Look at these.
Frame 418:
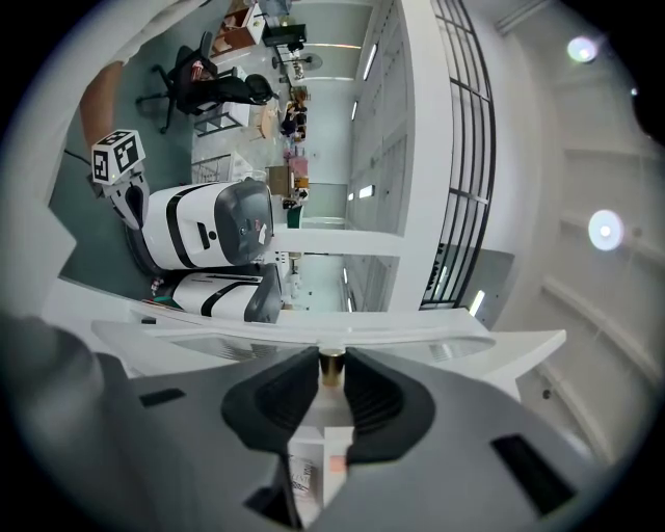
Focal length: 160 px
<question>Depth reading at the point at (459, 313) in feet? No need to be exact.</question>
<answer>6ft</answer>
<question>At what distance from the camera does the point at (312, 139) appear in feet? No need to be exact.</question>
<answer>17ft</answer>
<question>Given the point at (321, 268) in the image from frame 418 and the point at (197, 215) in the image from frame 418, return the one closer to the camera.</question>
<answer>the point at (197, 215) in the image from frame 418</answer>
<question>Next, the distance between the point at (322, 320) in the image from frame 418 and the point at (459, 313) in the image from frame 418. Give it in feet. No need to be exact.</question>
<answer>7ft</answer>
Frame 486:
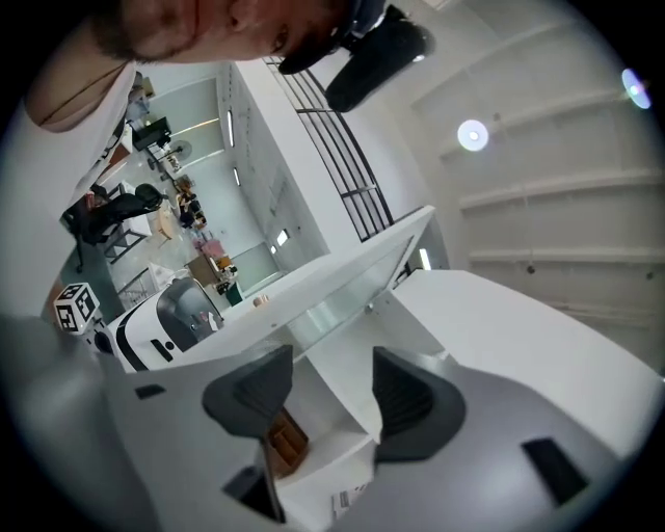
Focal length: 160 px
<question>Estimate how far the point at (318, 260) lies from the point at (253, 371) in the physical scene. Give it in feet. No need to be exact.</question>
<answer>6ft</answer>
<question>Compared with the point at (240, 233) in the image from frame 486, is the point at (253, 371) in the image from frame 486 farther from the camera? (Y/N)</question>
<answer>N</answer>
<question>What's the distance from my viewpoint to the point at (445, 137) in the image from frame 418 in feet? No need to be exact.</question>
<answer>4ft</answer>
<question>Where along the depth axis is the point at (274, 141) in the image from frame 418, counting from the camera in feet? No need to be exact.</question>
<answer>14ft</answer>
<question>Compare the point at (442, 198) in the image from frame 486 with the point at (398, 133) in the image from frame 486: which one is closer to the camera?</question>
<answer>the point at (398, 133) in the image from frame 486</answer>
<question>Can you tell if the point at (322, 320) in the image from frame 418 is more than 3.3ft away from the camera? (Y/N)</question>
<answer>Y</answer>
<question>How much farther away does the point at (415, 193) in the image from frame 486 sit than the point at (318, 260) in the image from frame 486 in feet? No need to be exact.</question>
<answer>3ft</answer>
